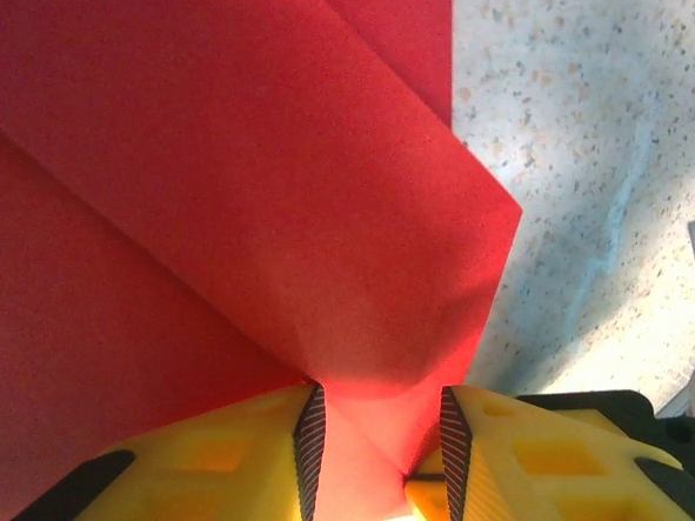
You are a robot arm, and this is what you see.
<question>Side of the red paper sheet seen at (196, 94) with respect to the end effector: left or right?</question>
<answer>Left.</answer>
